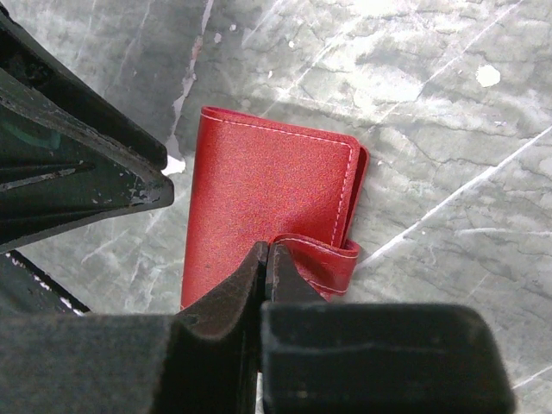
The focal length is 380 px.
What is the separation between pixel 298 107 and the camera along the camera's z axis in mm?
159

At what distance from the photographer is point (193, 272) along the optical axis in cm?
18.4

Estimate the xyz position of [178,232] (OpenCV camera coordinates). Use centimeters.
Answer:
(-5.3, 1.4, 20.5)

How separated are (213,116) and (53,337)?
144 millimetres

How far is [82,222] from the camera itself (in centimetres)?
14.7

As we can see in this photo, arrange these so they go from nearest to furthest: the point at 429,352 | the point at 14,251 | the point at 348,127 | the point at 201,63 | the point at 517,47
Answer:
the point at 429,352 → the point at 517,47 → the point at 348,127 → the point at 201,63 → the point at 14,251

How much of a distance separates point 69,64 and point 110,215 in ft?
0.362

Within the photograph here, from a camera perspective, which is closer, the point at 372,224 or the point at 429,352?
the point at 429,352

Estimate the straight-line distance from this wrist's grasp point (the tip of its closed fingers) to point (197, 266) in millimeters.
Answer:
49

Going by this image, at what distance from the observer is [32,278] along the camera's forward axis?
0.893 feet

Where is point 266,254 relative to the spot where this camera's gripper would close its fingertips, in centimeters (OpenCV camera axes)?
(-0.2, -0.1, -1.4)

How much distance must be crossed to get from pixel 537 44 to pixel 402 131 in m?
0.051

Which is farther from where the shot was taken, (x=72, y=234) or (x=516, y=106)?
(x=72, y=234)

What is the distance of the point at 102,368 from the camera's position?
31 mm

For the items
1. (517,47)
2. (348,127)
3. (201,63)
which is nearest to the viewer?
(517,47)

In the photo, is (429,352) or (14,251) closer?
(429,352)

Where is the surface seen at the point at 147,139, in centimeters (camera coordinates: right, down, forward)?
(-5.9, -3.1, 17.2)

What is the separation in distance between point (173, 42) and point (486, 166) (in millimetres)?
147

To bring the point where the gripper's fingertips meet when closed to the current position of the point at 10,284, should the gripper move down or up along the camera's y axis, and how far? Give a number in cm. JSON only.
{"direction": "down", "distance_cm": 4.0}

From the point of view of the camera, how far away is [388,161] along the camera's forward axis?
5.87 inches

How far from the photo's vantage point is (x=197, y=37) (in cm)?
17.2

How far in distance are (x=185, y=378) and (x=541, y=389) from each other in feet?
0.543

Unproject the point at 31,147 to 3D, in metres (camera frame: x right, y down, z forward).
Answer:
(-0.082, -0.020, 0.126)

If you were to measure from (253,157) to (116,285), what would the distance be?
142 mm

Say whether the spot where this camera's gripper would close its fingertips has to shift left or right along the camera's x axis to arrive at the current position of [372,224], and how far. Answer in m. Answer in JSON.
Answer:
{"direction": "right", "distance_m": 0.043}

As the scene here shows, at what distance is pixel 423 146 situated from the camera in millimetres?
142

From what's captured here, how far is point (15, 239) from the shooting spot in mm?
134
